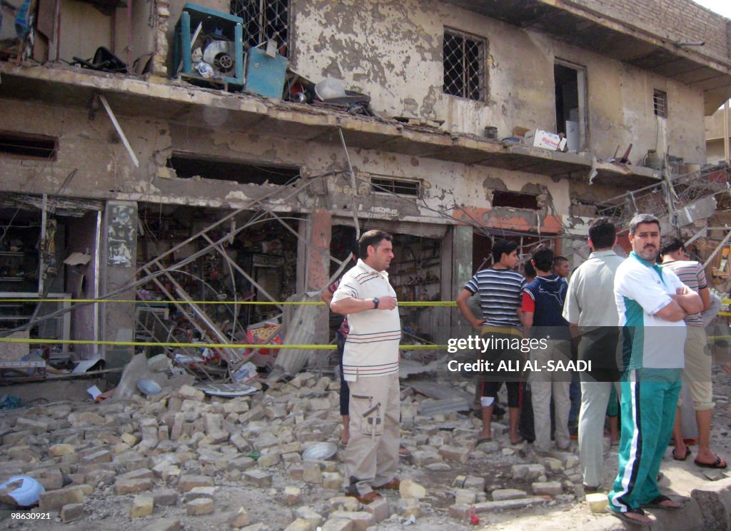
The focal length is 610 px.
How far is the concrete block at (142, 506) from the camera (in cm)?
369.7
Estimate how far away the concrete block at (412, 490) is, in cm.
407.0
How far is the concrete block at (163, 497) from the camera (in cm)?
386.1
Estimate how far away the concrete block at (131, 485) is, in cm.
409.0
